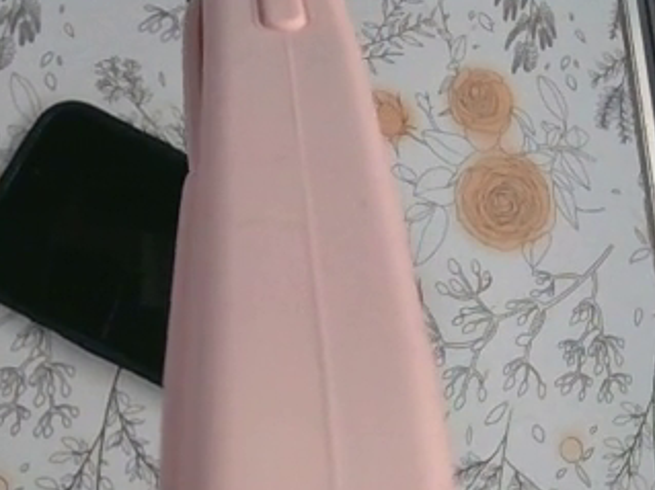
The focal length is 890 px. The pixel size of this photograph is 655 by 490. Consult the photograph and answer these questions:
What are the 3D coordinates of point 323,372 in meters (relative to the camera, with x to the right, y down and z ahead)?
(0.000, 0.010, 0.067)

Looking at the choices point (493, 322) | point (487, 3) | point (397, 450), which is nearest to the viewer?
point (397, 450)

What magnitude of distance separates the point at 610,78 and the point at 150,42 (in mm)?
185

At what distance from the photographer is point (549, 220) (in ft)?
1.14

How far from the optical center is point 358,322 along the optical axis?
0.226 feet

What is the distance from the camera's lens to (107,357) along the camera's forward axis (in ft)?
0.97

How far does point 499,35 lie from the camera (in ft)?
1.18

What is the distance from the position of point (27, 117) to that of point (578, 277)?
8.43 inches

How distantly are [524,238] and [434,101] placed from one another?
64 millimetres

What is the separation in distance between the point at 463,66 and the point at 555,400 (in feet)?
0.44

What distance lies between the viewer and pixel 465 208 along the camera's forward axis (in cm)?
34.1

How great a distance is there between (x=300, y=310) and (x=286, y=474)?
12mm

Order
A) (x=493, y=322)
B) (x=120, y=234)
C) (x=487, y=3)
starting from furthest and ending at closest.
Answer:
(x=487, y=3) → (x=493, y=322) → (x=120, y=234)

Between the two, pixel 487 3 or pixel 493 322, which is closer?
pixel 493 322

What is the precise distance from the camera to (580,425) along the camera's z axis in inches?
13.09

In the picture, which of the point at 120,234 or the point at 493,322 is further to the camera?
the point at 493,322

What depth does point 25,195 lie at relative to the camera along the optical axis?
301 millimetres

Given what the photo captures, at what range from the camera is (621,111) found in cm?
36.3

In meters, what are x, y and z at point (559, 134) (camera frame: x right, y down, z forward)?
(0.092, -0.044, 0.355)

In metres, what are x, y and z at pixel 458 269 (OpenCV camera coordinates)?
(0.049, 0.009, 0.336)

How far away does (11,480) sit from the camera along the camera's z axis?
0.956 ft
